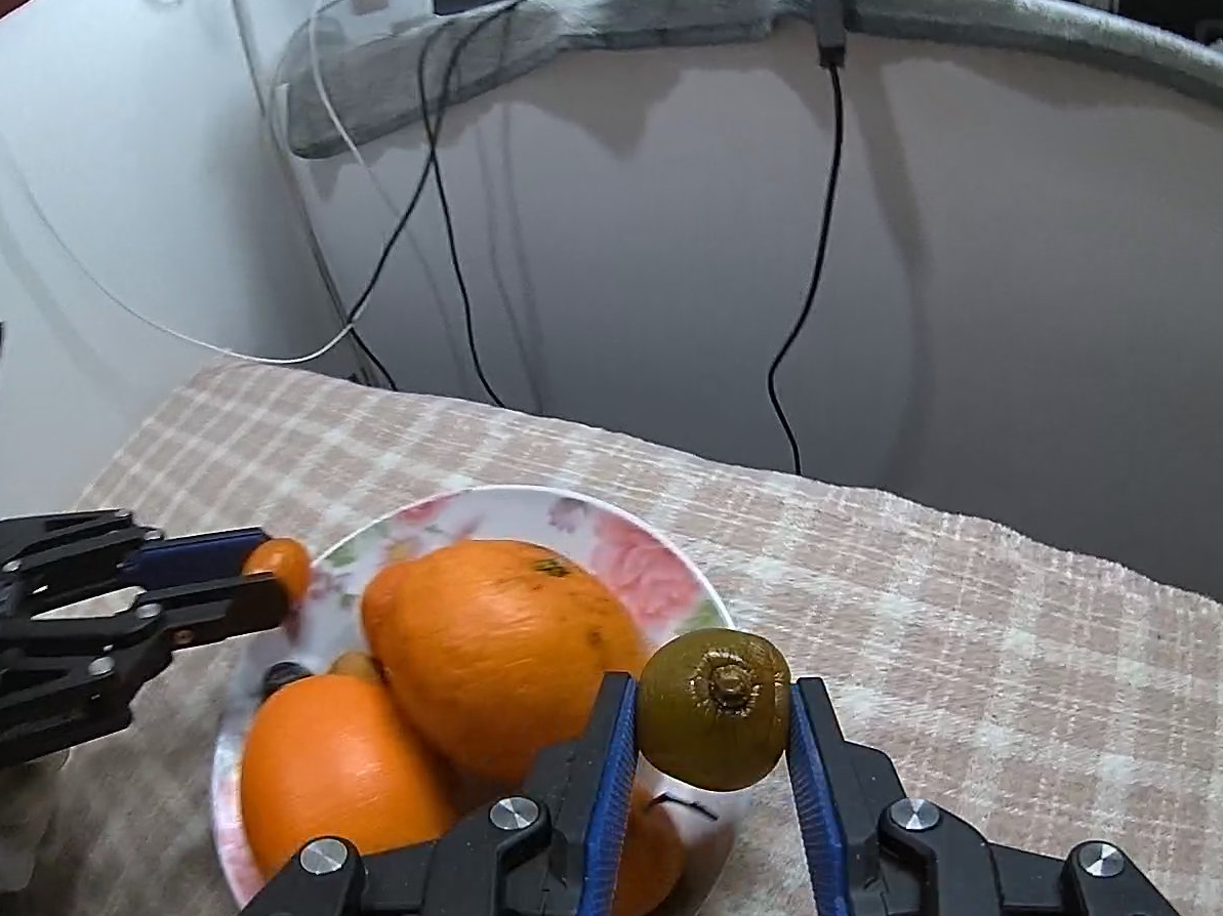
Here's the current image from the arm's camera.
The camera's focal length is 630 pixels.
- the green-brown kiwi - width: 2.8cm.
